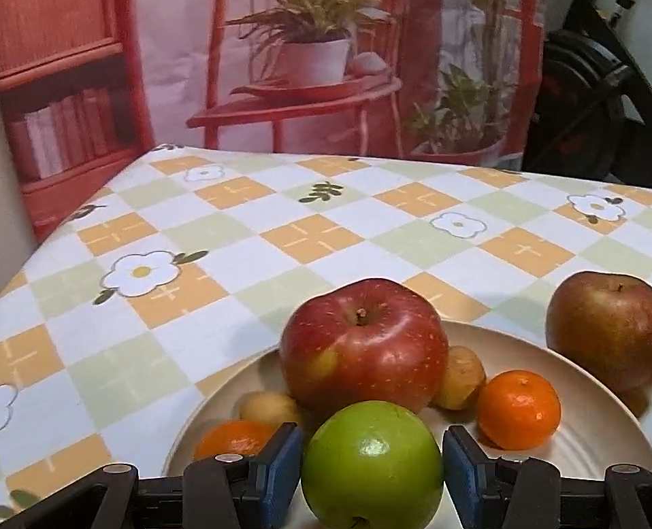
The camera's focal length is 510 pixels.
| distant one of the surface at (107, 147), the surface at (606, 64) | the surface at (606, 64) |
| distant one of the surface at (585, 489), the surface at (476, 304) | the surface at (476, 304) |
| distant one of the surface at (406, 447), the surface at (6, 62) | the surface at (6, 62) |
